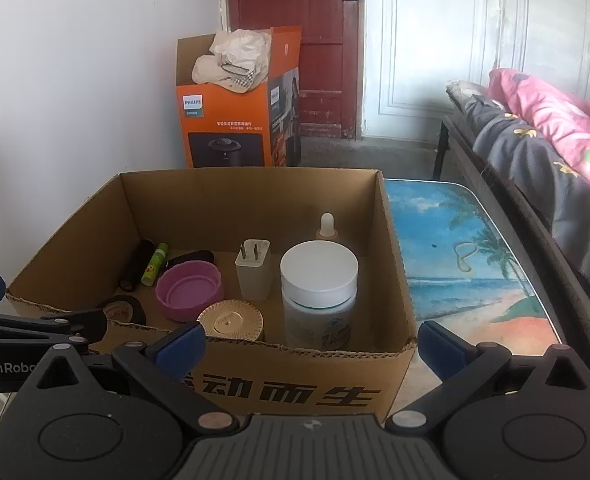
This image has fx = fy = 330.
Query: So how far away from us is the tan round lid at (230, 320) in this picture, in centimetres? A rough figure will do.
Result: 25 cm
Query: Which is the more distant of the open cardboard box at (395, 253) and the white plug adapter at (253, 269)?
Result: The white plug adapter
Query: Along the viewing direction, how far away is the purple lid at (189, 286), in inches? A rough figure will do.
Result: 13 in
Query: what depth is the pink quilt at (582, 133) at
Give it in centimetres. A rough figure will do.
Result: 50 cm
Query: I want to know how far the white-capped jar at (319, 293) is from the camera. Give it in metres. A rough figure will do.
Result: 0.19 m
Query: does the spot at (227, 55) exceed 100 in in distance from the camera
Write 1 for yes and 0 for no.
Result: 0
